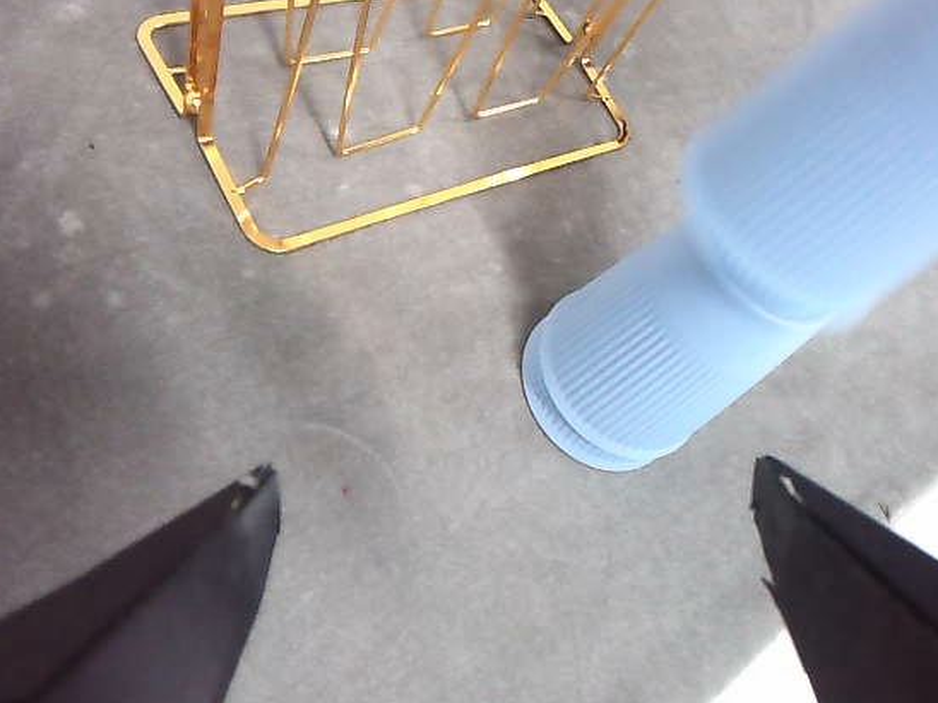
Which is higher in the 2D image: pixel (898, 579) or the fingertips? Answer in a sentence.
The fingertips are higher in the 2D image.
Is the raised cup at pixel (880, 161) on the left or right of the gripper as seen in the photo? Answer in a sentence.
From the hand's current position, the raised cup at pixel (880, 161) is to the right.
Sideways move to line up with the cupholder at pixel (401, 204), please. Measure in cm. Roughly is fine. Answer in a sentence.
Measured sideways from the fingers, the position of the cupholder at pixel (401, 204) is 6 centimeters left.
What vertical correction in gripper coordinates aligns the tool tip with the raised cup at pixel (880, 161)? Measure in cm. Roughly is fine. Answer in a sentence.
The TCP, moving up or down in the gripper's frame to center on the raised cup at pixel (880, 161), needs to go 3 centimeters up.
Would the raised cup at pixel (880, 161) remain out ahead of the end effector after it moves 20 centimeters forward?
No
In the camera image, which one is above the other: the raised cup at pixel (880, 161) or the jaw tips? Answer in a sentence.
The raised cup at pixel (880, 161) appears above the jaw tips in the camera image.
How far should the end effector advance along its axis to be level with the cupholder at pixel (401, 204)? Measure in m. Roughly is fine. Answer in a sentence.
The axial distance from the jaws to the cupholder at pixel (401, 204) is 0.26 meters.
